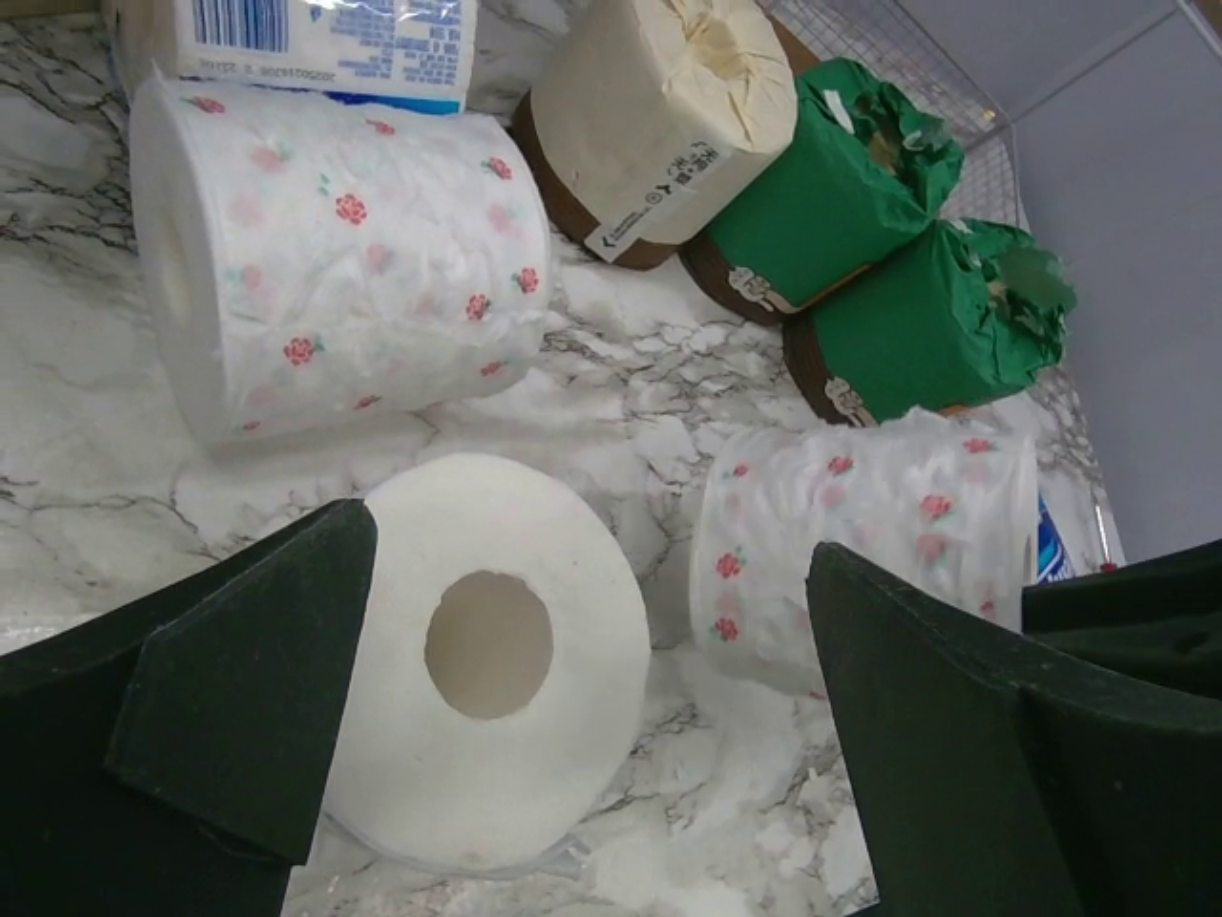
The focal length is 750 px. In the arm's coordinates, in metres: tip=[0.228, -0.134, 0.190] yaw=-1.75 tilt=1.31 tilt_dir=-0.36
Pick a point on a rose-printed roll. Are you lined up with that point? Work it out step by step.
Rose-printed roll: pixel (346, 258)
Spot straight below the gripper: (451, 615)
Error right in the image ≈ -0.040 m
Error up in the image ≈ 0.104 m
Image right, in the arm's axes = (cos(yaw), sin(yaw)) = (cos(-1.75), sin(-1.75)) = (-0.178, -0.984)
Image up, in the arm's axes = (-sin(yaw), cos(yaw)) = (0.984, -0.178)
Move = error right * image right + error up * image up = -0.040 * (-0.178, -0.984) + 0.104 * (0.984, -0.178) = (0.109, 0.021) m
Goal = tip + move = (0.228, -0.134) + (0.109, 0.021) = (0.337, -0.113) m
Distance to move = sqrt(0.109^2 + 0.021^2) = 0.111 m
Lined up (within 0.02 m)? 0.111 >= 0.02, so no
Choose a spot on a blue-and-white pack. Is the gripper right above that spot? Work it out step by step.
Blue-and-white pack: pixel (392, 52)
Spot straight below the gripper: (451, 615)
Error right in the image ≈ -0.034 m
Error up in the image ≈ 0.207 m
Image right, in the arm's axes = (cos(yaw), sin(yaw)) = (cos(-1.75), sin(-1.75)) = (-0.178, -0.984)
Image up, in the arm's axes = (-sin(yaw), cos(yaw)) = (0.984, -0.178)
Move = error right * image right + error up * image up = -0.034 * (-0.178, -0.984) + 0.207 * (0.984, -0.178) = (0.210, -0.003) m
Goal = tip + move = (0.228, -0.134) + (0.210, -0.003) = (0.438, -0.137) m
Distance to move = sqrt(0.210^2 + (-0.003)^2) = 0.210 m
Lined up (within 0.02 m)? 0.210 >= 0.02, so no
